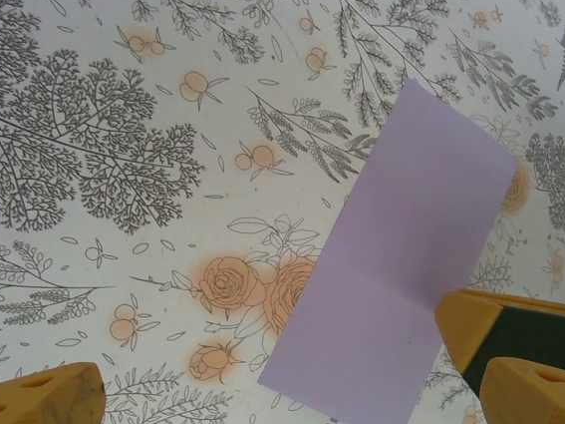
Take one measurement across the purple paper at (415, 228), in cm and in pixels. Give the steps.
Real span: about 20.4 cm
Edge pixels: (327, 414), (468, 120)
Span in pixels = sqrt((468 - 327)^2 + (414 - 120)^2) = 326 px
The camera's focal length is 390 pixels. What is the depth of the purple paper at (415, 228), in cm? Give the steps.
Distance from the camera = focal length * real span / span in pixels = 390 * 20.4 / 326 = 24.4 cm
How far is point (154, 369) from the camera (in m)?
0.184
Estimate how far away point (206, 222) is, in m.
0.193
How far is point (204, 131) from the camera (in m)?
0.191
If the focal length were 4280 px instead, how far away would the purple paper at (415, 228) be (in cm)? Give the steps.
Distance from the camera = focal length * real span / span in pixels = 4280 * 20.4 / 326 = 267.8 cm
